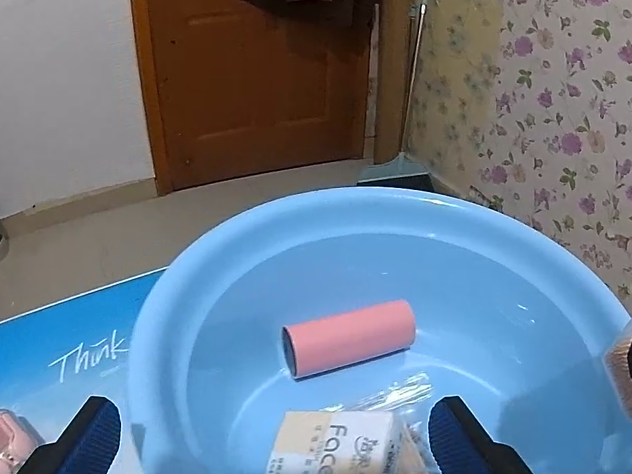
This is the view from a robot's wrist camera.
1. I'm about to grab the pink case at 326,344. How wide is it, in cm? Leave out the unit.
3.3
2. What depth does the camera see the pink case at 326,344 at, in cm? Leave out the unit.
25.2
